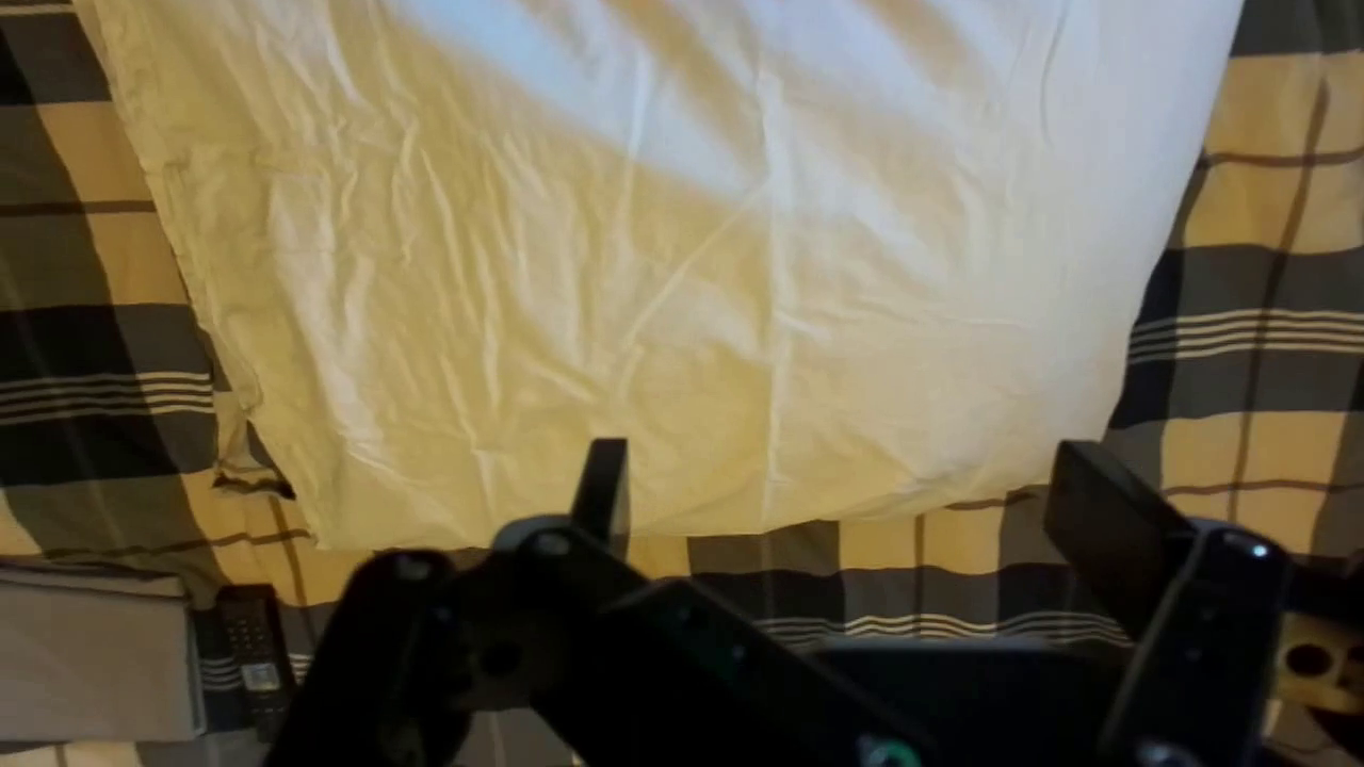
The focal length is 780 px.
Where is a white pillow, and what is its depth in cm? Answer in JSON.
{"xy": [694, 267], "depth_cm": 40.0}
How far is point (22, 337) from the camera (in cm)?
66.3
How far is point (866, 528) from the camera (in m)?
0.748
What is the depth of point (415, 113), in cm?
38.5
